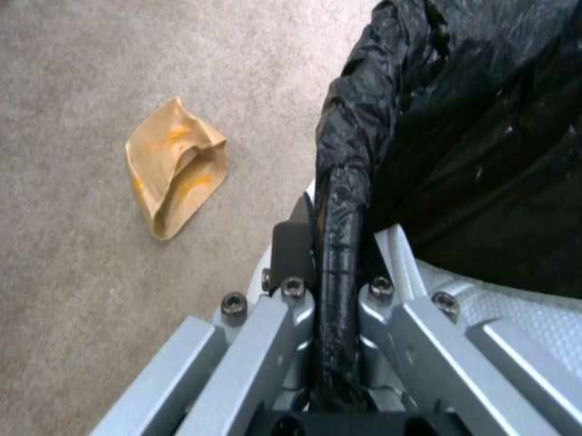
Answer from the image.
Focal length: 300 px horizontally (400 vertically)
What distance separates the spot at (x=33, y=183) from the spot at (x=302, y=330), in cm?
Somewhere around 53.6 centimeters.
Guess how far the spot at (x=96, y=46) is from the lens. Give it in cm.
It's about 58.6 centimeters away.
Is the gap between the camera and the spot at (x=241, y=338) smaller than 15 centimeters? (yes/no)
yes
